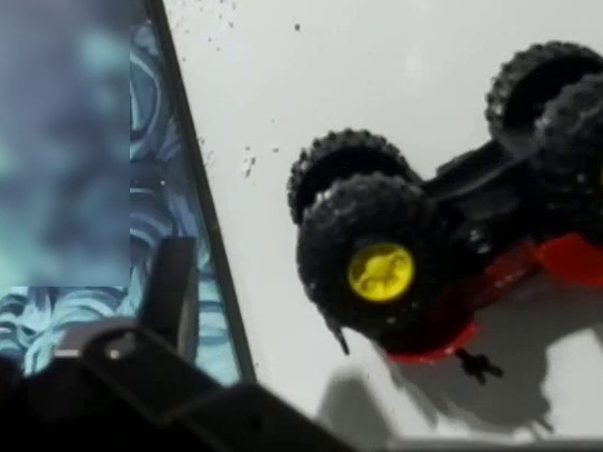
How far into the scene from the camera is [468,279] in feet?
0.576

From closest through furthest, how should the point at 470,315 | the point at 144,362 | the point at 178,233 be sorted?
the point at 144,362 → the point at 470,315 → the point at 178,233

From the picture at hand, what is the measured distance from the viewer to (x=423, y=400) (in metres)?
0.210

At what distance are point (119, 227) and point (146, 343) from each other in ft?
0.313

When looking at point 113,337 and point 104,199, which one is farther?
point 104,199

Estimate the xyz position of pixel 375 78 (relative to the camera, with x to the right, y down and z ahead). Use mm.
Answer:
(19, -39, 213)

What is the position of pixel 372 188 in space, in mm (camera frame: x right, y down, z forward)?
(13, -7, 155)

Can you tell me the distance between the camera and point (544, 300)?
0.208 meters

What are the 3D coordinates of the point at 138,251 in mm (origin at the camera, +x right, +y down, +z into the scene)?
(-42, 6, 207)

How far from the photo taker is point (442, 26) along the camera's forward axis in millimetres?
211

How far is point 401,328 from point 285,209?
0.056 meters

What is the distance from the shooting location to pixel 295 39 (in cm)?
21.5

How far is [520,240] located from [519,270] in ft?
0.048

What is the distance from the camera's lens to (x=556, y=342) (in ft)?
0.680

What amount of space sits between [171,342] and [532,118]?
0.098 m

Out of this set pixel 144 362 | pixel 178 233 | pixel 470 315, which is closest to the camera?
pixel 144 362

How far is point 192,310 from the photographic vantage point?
5.55 inches

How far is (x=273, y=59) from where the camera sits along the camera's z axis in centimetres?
21.5

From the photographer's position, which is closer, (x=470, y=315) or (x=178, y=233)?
(x=470, y=315)

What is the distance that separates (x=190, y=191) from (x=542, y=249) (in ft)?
0.285

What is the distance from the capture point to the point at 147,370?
11.1 centimetres

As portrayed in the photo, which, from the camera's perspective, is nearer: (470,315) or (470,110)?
(470,315)
